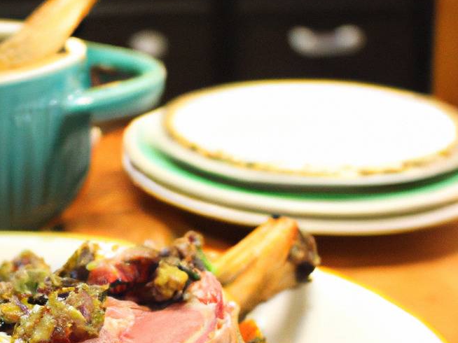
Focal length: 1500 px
Tell me the distance between the camera and the exposed bone located at column 267, row 263. I need it in centimeters. A rough figure will do. Digits only. Answer: 75
Which one's nearer, the spot at pixel column 325, row 187 or the spot at pixel column 150, row 19? Answer: spot at pixel column 325, row 187
Camera-to-spot at pixel column 297, row 60 range (centimeters)? A rough figure will do. Digits only. Answer: 196
how far away is the spot at pixel column 150, row 19 from the exposed bone located at column 267, row 263
I need it in centimeters. A rough figure will do. Digits only. Answer: 118
